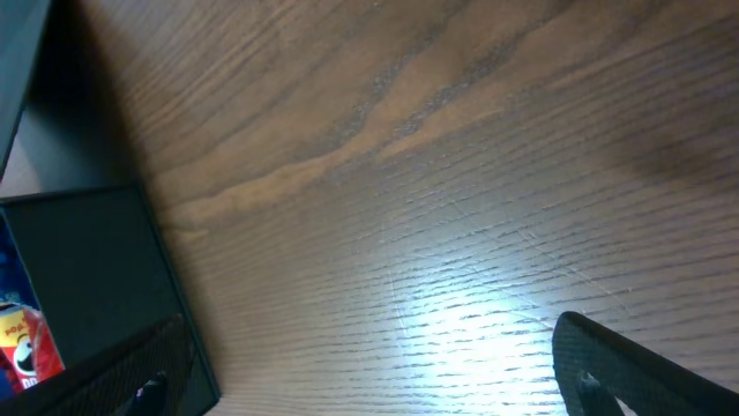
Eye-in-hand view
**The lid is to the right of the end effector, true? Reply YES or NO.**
NO

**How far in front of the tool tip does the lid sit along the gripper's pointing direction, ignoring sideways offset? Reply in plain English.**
I'd say 26.5 cm.

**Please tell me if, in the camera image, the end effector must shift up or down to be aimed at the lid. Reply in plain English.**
Shift up.

